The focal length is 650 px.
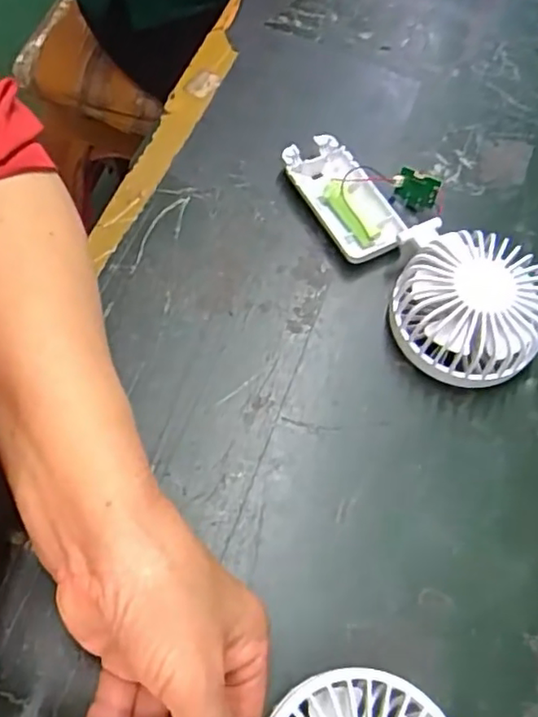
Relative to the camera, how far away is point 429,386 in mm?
373

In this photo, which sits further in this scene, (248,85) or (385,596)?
(248,85)

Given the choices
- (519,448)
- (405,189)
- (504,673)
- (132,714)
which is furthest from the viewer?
(405,189)

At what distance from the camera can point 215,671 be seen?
24.1 centimetres

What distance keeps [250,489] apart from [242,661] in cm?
9.3

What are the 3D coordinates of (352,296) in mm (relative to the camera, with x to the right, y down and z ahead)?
(52, -38, 400)

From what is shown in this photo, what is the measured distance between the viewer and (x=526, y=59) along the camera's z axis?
19.20 inches

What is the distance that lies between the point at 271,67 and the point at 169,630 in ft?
1.27

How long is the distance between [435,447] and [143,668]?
19.3 cm

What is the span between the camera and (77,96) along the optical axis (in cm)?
74.1

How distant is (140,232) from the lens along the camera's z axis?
405 mm

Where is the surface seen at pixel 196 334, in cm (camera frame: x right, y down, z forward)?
(-4.3, -1.4, 38.0)

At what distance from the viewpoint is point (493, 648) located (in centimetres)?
31.7

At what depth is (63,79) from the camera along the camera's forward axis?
2.429 feet

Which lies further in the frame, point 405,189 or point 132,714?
point 405,189

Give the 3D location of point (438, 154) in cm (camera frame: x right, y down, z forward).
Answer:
(11.7, -14.2, 44.6)

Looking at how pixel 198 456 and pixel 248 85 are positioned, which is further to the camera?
pixel 248 85

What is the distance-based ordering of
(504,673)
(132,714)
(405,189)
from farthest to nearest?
(405,189) → (504,673) → (132,714)

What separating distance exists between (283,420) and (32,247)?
0.523ft

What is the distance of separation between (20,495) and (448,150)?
0.35 m

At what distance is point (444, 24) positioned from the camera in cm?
49.0

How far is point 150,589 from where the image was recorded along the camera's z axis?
0.24 metres

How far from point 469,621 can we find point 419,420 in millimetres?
105
